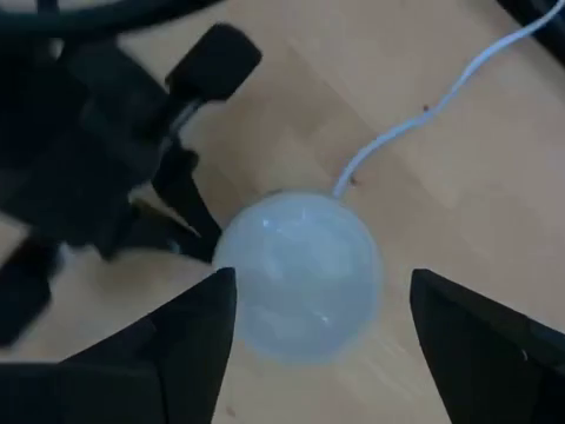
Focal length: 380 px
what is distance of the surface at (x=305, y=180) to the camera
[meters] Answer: The camera is 0.261 m from the surface at (x=305, y=180).
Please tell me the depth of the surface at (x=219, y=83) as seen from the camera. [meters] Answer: 0.177 m or so.
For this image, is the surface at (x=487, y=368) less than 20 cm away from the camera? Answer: yes
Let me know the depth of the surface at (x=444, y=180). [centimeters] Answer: Close to 25.8 cm.
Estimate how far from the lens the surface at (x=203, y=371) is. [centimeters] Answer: Maybe 7.6 cm.
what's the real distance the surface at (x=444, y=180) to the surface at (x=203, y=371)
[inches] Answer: ~9.0 in
